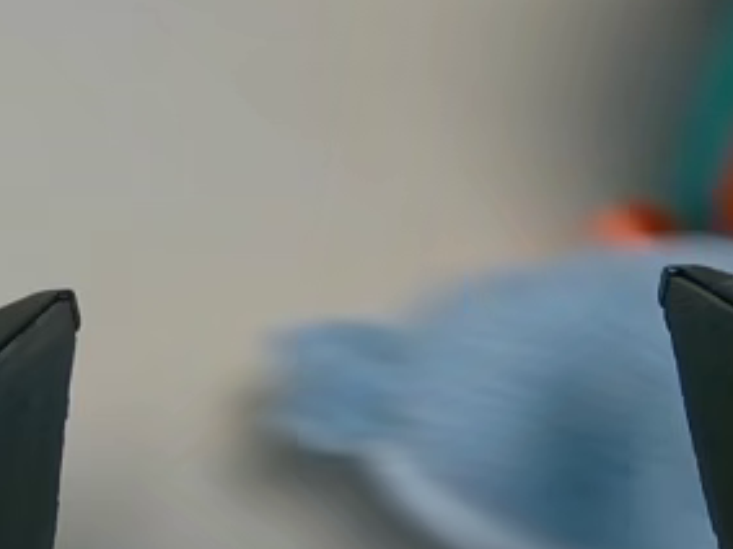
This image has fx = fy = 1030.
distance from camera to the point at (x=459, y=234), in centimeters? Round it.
26 centimeters

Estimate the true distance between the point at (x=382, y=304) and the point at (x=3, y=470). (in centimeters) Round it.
16 centimeters

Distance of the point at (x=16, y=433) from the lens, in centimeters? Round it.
10 centimeters

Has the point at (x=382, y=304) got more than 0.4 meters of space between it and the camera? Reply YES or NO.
NO

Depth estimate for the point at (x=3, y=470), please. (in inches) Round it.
4 inches

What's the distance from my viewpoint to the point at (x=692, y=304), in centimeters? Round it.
12 centimeters

